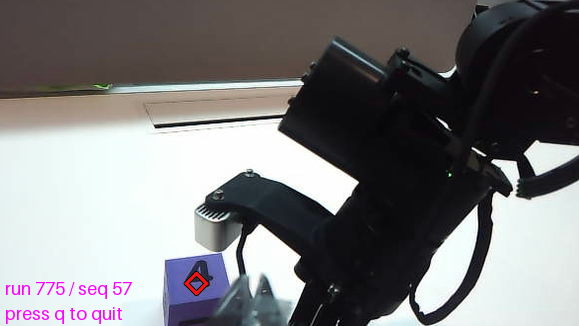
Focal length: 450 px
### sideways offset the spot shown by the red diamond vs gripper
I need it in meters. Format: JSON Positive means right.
{"right_m": -0.076}

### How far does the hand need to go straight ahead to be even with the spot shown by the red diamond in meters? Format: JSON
{"value_m": 0.196}

